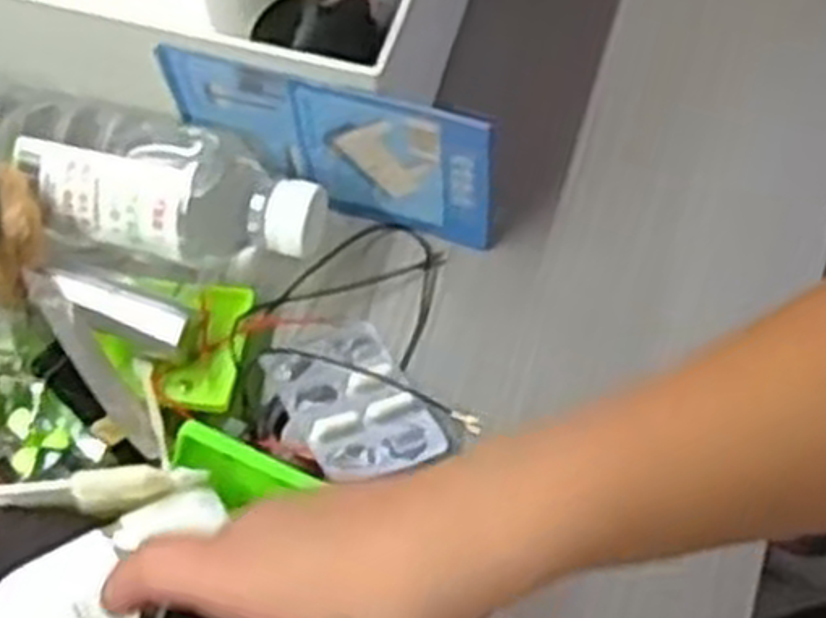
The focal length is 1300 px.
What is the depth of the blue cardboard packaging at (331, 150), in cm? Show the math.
Opposite edges: (176, 110), (494, 188)
Actual span ≈ 13.9 cm
Apparent span = √((494 - 176)² + (188 - 110)²) = 327 px
Depth = focal length · actual span / apparent span = 1300 · 13.9 / 327 = 55.3 cm
